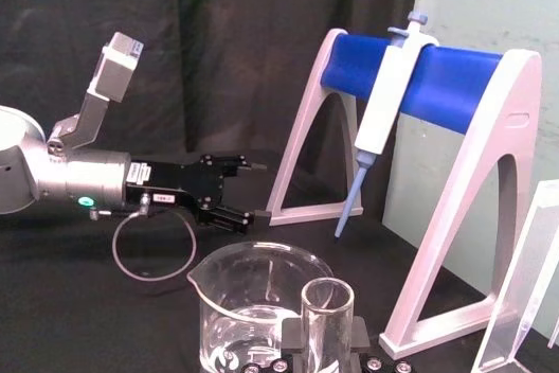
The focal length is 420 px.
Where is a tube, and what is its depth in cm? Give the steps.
Location: (326, 296)
Opposite edges: (304, 346), (349, 346)
Size in pixels = 349 - 304 = 45 px
True size: about 1.5 cm
Distance = focal length * true size / size in pixels = 420 * 1.5 / 45 = 14.0 cm
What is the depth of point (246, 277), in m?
0.318
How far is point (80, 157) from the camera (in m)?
0.397
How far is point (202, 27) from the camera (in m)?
0.801
